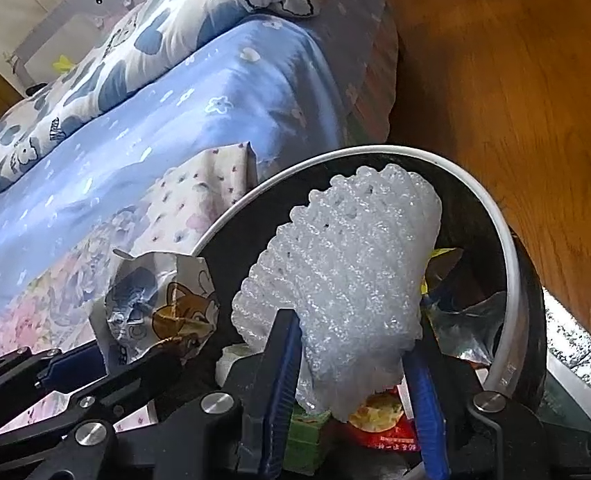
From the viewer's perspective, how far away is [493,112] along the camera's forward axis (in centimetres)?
104.5

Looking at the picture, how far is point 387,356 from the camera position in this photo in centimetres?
11.6

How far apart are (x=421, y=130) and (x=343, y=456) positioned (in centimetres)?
111.0

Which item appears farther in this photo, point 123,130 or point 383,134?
point 383,134

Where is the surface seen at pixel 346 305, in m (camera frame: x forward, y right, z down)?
(0.125, 0.015, 0.019)

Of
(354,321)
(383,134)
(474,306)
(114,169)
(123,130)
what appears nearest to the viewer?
(354,321)

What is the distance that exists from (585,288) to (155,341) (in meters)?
0.751

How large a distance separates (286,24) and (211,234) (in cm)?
65.1

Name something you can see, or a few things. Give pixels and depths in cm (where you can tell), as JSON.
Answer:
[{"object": "bin", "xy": [508, 250], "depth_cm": 13.9}, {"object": "white foam fruit net", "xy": [352, 270]}, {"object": "wooden floor", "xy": [581, 152], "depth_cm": 80.6}]

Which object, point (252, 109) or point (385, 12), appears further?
point (385, 12)

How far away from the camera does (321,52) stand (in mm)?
773

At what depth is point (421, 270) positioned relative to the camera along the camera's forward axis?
121mm

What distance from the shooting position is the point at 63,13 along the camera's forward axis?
5.451ft

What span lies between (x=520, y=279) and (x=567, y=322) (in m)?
0.403

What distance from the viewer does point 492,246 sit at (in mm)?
184

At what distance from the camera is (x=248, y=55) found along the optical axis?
69.4 centimetres

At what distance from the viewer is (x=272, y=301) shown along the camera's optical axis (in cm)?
14.3

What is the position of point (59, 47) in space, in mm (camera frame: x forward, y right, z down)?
(1870, -1303, -990)
